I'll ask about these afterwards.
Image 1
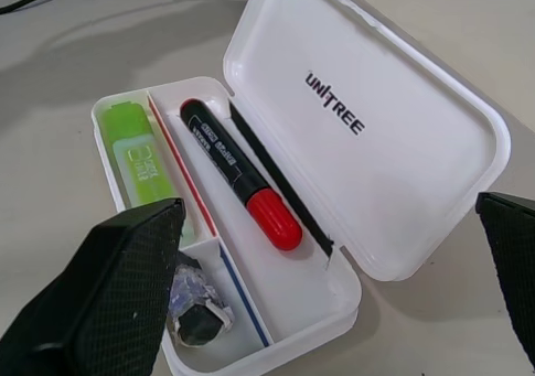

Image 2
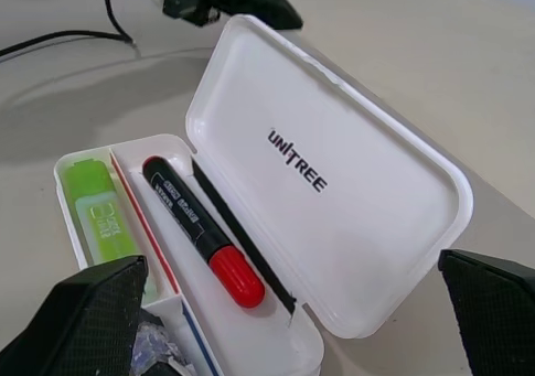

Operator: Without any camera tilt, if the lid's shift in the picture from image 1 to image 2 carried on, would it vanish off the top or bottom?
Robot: Bottom
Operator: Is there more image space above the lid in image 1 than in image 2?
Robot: No
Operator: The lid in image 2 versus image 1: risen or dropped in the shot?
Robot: Dropped
